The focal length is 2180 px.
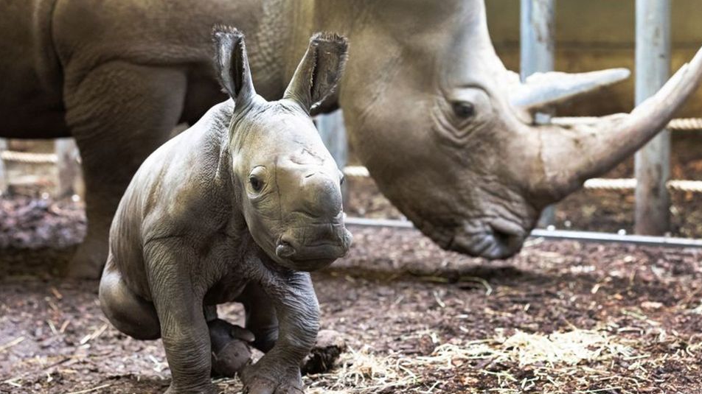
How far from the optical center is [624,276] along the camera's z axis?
38.1 ft

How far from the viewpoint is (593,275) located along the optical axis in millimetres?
11651

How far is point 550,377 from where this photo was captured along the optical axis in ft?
25.7

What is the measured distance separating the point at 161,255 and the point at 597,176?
5038 millimetres

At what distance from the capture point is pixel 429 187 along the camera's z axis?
35.9 ft

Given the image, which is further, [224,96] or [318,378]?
[224,96]

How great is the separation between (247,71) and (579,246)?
7.57 metres

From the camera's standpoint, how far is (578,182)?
1098 centimetres

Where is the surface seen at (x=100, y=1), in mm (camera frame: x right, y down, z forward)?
(-1181, -925, 10263)

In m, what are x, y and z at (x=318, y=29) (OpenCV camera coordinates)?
(-0.16, -0.84, 10.93)

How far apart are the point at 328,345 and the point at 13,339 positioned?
6.56 feet

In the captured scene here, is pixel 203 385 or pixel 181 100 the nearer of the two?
pixel 203 385

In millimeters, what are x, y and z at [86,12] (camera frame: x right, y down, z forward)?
(-1250, -875, 10286)

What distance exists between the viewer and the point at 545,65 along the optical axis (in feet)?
45.8

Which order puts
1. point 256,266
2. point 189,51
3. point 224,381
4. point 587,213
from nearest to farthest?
1. point 256,266
2. point 224,381
3. point 189,51
4. point 587,213

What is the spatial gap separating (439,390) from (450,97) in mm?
3486

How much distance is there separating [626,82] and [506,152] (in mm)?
10174

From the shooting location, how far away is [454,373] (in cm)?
795

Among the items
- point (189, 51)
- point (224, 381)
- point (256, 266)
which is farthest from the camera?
point (189, 51)

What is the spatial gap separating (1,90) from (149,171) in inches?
172

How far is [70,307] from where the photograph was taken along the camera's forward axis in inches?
403

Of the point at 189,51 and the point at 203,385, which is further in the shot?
the point at 189,51

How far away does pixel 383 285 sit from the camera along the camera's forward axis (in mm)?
11346
